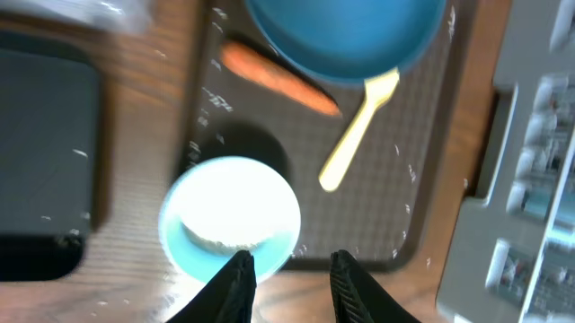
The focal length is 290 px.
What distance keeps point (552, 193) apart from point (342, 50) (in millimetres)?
264

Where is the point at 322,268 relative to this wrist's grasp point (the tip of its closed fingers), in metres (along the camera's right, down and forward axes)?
(0.040, 0.091, 0.245)

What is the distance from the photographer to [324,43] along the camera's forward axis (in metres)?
0.301

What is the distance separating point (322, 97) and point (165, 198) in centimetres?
18.5

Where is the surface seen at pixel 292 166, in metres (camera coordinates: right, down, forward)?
(0.003, 0.005, 0.313)

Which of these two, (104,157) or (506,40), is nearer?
(104,157)

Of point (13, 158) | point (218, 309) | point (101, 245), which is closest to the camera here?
point (218, 309)

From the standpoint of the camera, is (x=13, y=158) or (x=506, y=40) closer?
(x=13, y=158)

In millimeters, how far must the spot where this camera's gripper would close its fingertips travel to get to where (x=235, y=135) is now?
212

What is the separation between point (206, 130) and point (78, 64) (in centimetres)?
11.8

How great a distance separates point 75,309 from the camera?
27.4 centimetres

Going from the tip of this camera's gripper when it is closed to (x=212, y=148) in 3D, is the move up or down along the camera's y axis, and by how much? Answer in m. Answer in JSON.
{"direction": "up", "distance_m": 0.047}

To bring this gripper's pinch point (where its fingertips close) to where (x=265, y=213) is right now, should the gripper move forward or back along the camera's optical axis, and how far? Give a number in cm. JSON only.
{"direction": "forward", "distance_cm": 20.9}

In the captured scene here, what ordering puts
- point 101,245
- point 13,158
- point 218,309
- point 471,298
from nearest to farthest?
point 218,309 < point 13,158 < point 101,245 < point 471,298

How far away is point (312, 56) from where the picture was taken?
29.4cm

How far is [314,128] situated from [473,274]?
0.893ft

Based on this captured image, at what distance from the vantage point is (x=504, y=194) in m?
0.342

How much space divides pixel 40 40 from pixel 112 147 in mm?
100

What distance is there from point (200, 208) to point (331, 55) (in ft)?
0.672

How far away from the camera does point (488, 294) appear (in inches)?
13.43

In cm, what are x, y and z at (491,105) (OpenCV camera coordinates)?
(26.6, -7.5, 38.1)

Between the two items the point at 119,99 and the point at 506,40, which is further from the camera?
the point at 506,40

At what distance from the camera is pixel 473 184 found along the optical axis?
39.0 centimetres

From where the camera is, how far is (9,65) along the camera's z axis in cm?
23.2

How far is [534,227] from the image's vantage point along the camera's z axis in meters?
0.310

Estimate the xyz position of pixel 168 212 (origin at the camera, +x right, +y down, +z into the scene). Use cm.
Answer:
(-10.4, 4.3, 24.9)

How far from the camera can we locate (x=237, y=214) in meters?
0.299
